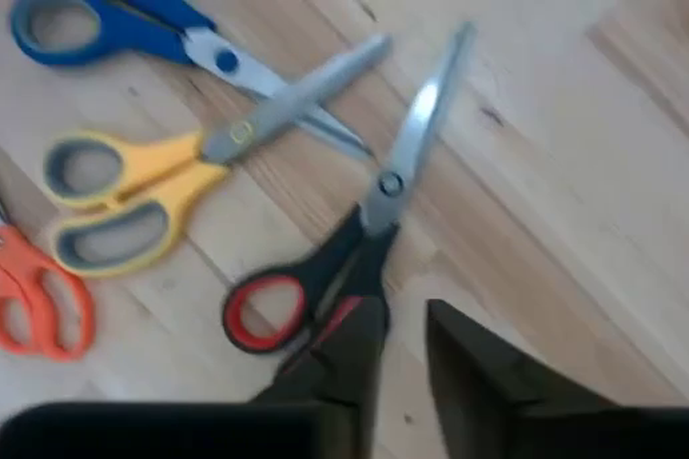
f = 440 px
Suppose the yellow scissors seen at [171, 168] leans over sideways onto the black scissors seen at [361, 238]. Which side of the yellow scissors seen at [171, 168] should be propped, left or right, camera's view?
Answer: right
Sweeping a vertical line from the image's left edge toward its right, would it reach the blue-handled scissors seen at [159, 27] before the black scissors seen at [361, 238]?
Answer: yes
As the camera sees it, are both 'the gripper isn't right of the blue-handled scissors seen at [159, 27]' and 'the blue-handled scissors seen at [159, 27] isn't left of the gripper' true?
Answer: no
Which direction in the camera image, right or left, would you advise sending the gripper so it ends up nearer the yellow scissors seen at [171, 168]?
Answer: left
